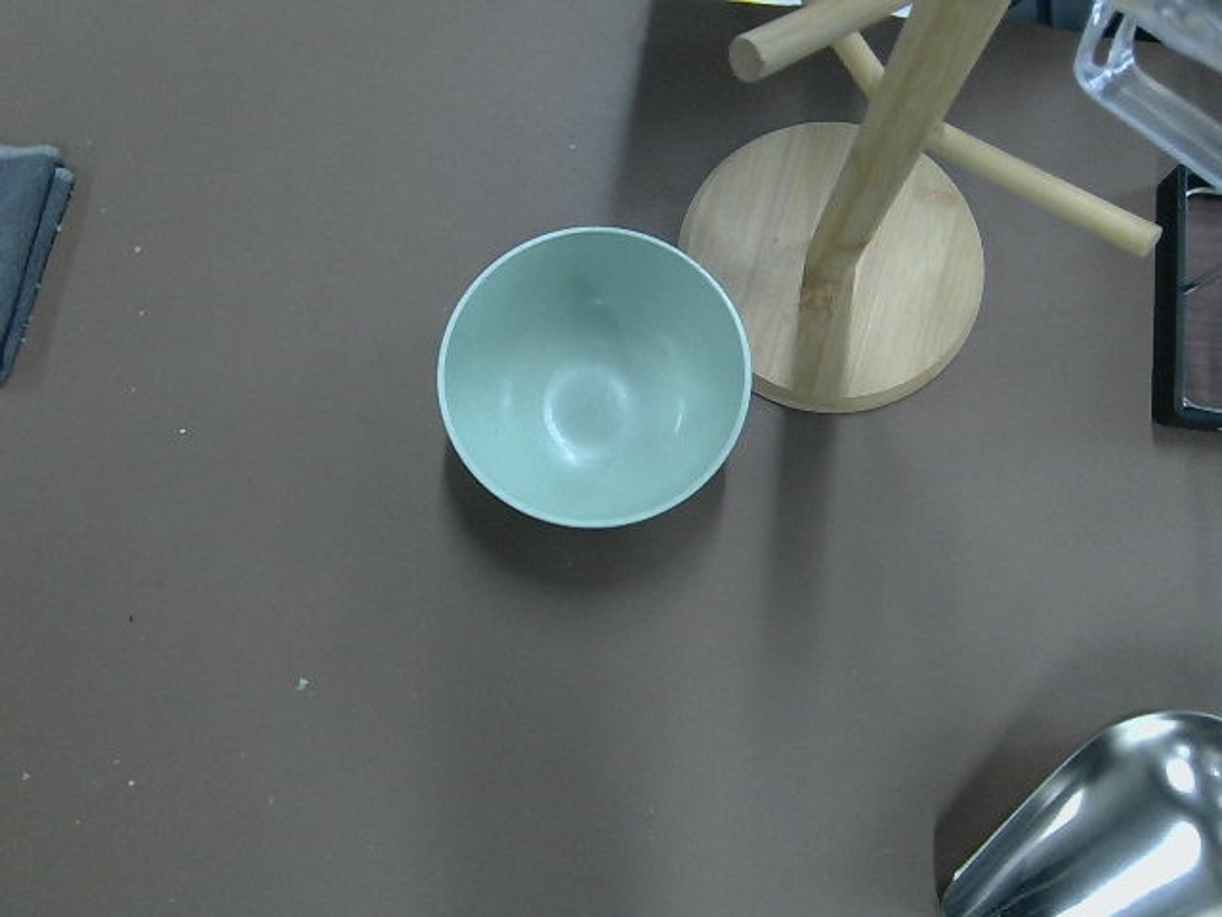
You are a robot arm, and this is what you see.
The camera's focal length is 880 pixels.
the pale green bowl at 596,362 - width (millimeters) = 134
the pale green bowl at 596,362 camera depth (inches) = 16.9
